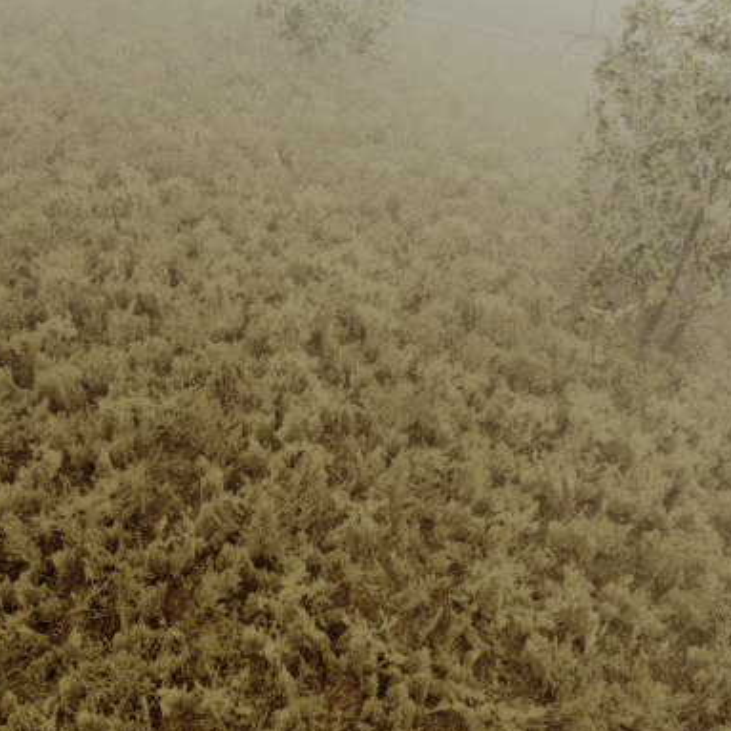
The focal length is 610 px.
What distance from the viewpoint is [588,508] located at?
627 cm

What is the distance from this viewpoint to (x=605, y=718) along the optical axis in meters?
4.65

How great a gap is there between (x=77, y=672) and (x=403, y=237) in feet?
22.3

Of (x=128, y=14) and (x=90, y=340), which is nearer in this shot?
(x=90, y=340)

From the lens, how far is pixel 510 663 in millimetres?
5087

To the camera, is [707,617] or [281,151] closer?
[707,617]

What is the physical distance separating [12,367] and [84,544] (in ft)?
8.50

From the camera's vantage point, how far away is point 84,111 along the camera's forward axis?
9.96 meters

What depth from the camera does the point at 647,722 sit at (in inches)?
181

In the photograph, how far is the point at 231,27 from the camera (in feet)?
45.6

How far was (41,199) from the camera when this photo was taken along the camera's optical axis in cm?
764

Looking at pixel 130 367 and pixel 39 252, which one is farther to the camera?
pixel 39 252

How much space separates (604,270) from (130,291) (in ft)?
18.9

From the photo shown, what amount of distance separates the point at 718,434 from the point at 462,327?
3.10 meters

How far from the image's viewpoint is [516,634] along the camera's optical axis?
16.8ft

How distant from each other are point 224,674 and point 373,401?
9.22 feet

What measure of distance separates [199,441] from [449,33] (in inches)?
642

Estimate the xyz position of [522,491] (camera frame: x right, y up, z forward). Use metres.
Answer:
(1.57, -1.22, 6.22)

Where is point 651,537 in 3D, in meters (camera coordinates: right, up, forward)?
(2.54, -1.49, 5.56)

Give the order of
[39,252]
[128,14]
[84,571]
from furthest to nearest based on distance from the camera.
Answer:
[128,14] > [39,252] > [84,571]

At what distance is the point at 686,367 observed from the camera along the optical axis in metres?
7.85

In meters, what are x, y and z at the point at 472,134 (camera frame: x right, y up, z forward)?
(2.15, 4.65, 11.75)

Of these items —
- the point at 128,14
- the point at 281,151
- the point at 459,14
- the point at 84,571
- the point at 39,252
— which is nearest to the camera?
the point at 84,571
